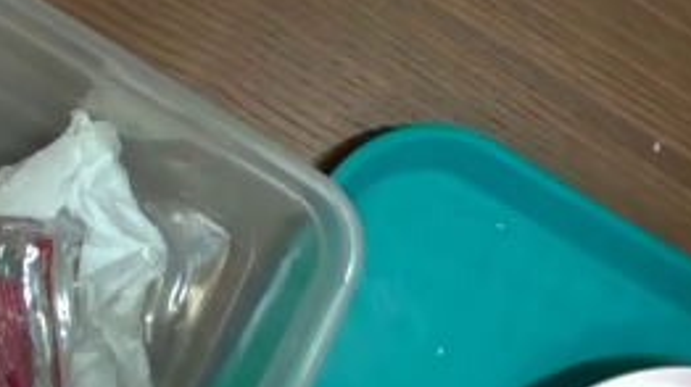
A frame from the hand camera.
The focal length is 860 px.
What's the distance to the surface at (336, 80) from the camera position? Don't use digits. thirty-two centimetres
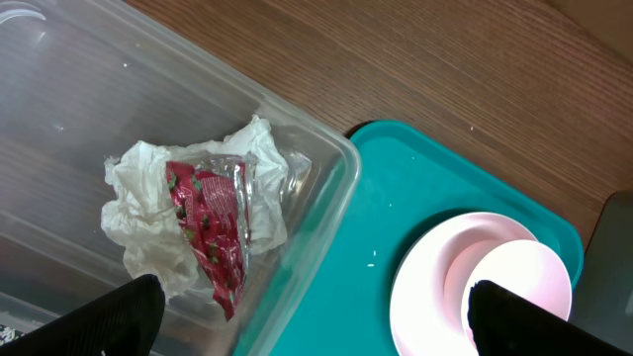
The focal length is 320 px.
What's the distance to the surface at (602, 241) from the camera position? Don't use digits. thirty-six centimetres
